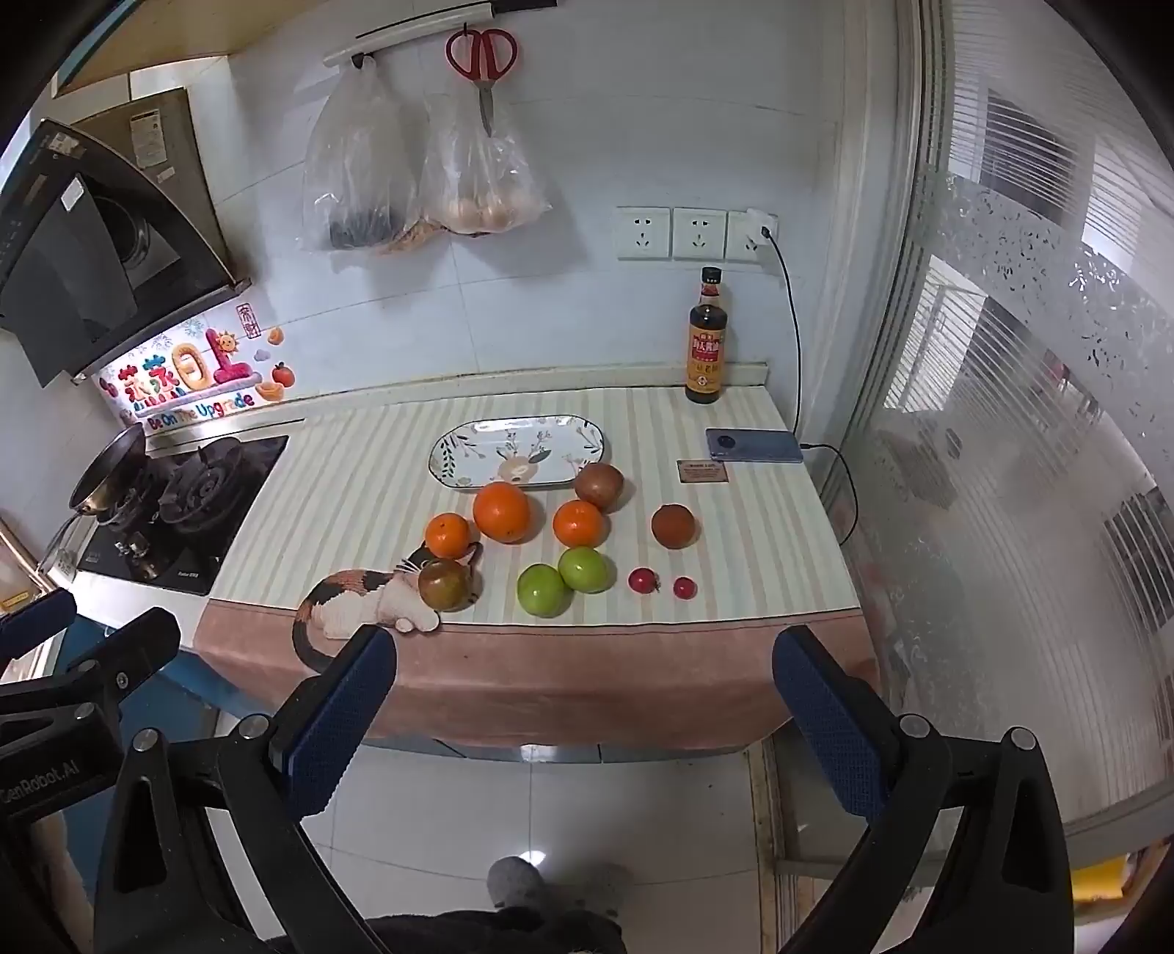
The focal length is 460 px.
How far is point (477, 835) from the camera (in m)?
0.941
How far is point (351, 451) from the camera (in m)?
0.780
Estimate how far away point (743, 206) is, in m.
0.583
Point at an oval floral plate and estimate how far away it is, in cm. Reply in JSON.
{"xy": [536, 452], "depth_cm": 72.6}
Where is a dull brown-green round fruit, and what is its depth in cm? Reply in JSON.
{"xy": [446, 584], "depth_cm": 52.0}
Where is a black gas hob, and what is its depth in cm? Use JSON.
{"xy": [202, 514], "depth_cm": 66.1}
